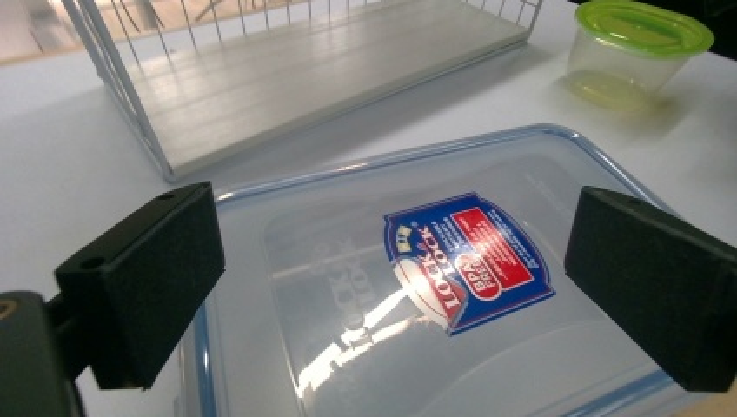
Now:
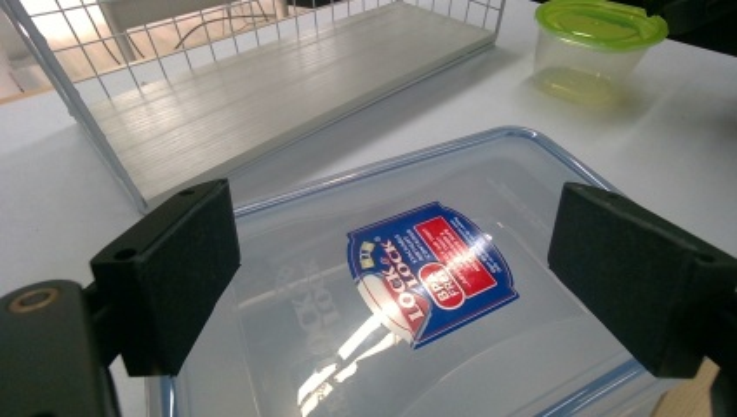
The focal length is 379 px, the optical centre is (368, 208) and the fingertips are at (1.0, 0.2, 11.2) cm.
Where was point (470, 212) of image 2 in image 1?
[507, 206]
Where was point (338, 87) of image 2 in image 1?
[367, 72]
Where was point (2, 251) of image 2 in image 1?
[29, 206]
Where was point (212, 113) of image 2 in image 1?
[241, 87]
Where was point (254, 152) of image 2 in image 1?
[283, 128]
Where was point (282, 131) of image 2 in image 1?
[312, 109]
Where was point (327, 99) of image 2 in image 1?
[357, 83]
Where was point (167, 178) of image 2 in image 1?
[194, 147]
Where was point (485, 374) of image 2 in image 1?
[519, 368]
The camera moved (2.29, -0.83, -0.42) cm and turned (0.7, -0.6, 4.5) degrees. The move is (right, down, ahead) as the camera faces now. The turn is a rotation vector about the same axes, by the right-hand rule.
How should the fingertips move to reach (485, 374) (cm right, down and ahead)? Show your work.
Match in image 1: (519, 368)
Lens distortion: small
Corrected for the turn = (519, 368) rotated by (-0.7, 0.6, -4.5) degrees = (537, 362)
Disparity in x = 537 - 485 = 52 px
Pixels from centre = 537 - 368 = 169 px
Depth = (focal length * move right - pixels from centre * move ahead) / disparity = (379 * 2.29 - 169 * (-0.42)) / 52 = (867.91 - (-70.98)) / 52 = 938.89 / 52 = 18.1 cm
Right of the camera = (x - centre x) * depth / focal length = (485 - 368) * 18.1 / 379 = 5.6 cm
Down from the camera = (y - centre y) * depth / focal length = (374 - 208) * 18.1 / 379 = 7.9 cm
From the fingertips = (right, down, depth) - fingertips = (5.6, 7.9, 18.1) - (1.0, 0.2, 11.2) = (4.6, 7.7, 6.9) cm
Between the fingers? no
